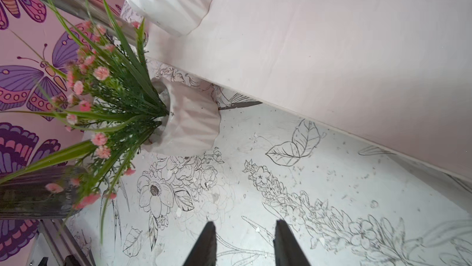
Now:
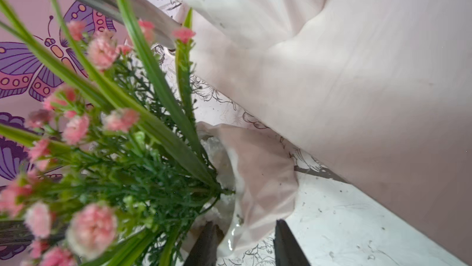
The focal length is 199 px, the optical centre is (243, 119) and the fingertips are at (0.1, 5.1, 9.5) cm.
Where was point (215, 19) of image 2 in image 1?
[154, 19]
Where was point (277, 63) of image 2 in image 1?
[192, 41]
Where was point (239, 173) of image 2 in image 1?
[172, 94]
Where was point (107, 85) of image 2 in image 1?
[101, 47]
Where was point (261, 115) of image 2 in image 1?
[186, 68]
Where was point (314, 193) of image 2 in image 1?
[228, 119]
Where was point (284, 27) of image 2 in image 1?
[190, 21]
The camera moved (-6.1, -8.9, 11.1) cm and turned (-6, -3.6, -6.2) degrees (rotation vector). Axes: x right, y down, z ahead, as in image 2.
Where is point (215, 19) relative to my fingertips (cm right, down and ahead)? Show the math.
Same point in image 1: (154, 19)
Lens distortion: small
With the camera's turn undone = (154, 19) rotated by (6, 3.6, 6.2) degrees = (176, -15)
Shift in x = 176 − 215 = -39 px
Pixels from centre = 176 − 243 = -67 px
Depth = (focal length × move right − pixels from centre × move ahead) ÷ shift = (199 × (-6.1) − (-67) × 11.1) ÷ (-39) = (-1213.9 − (-743.7)) ÷ (-39) = -470.2 ÷ (-39) = 12.1 cm
Right of the camera ≈ -1.7 cm
Down from the camera ≈ -5.7 cm
From the fingertips = (right, down, depth) − fingertips = (-1.7, -5.7, 12.1) − (0.1, 5.1, 9.5) = (-1.8, -10.8, 2.6) cm
Is that point where the fingertips would close? no
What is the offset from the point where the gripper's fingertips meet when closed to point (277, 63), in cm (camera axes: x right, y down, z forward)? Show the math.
Same point in image 1: (192, 41)
Lens distortion: small
With the camera's turn undone = (192, 41) rotated by (6, 3.6, 6.2) degrees = (213, 12)
Shift in x = 213 − 277 = -64 px
Pixels from centre = 213 − 243 = -30 px
Depth = (focal length × move right − pixels from centre × move ahead) ÷ shift = (199 × (-6.1) − (-30) × 11.1) ÷ (-64) = (-1213.9 − (-333)) ÷ (-64) = -880.9 ÷ (-64) = 13.8 cm
Right of the camera ≈ 2.3 cm
Down from the camera ≈ -3.6 cm
From the fingertips = (right, down, depth) − fingertips = (2.3, -3.6, 13.8) − (0.1, 5.1, 9.5) = (2.2, -8.7, 4.3) cm
Is that point where the fingertips would close? no
